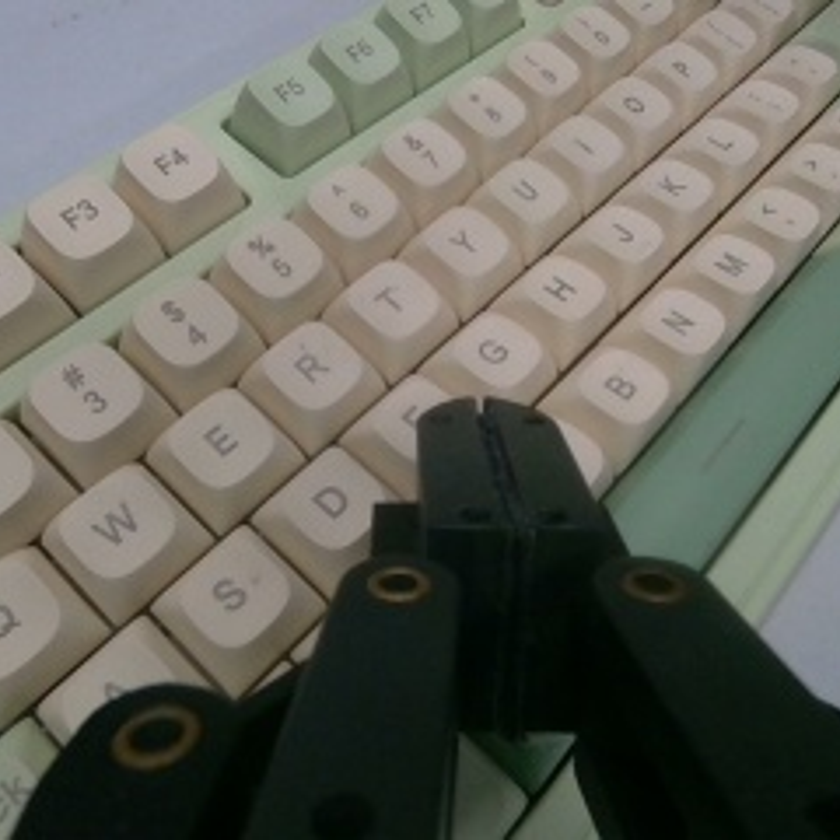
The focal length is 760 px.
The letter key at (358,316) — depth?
The distance between the lens and the letter key at (358,316) is 127mm.
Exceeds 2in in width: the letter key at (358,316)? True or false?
False.
